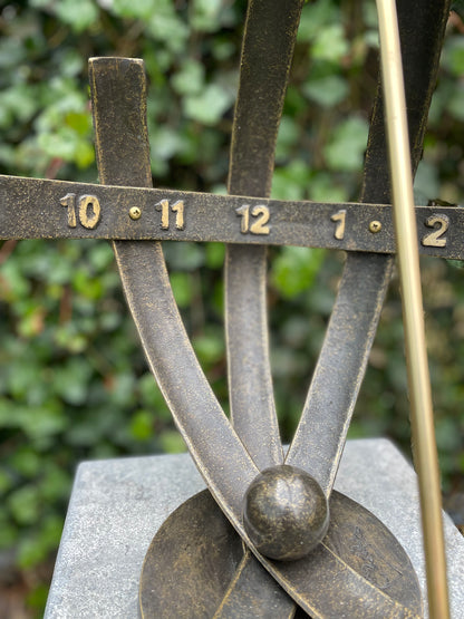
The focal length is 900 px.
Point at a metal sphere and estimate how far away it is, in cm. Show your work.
Position in the image: (286, 513)
Endpoints: (280, 465), (290, 560)
Apparent size = sqrt((290 - 280)^2 + (560 - 465)^2) = 96 px
True size: about 5.3 cm
Distance from the camera = focal length * true size / apparent size = 900 * 5.3 / 96 = 49.7 cm
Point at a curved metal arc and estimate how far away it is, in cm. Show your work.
Position in the image: (166, 318)
Endpoints: (90, 64), (300, 603)
Apparent size = sqrt((300 - 90)^2 + (603 - 64)^2) = 578 px
True size: about 36.8 cm
Distance from the camera = focal length * true size / apparent size = 900 * 36.8 / 578 = 57.3 cm
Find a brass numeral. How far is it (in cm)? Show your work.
Position in the image: (84, 210)
Endpoints: (61, 197), (99, 220)
Apparent size = sqrt((99 - 61)^2 + (220 - 197)^2) = 44 px
True size: about 2.7 cm
Distance from the camera = focal length * true size / apparent size = 900 * 2.7 / 44 = 55.2 cm
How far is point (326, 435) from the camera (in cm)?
56.9
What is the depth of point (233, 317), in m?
0.637
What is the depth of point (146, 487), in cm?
66.3
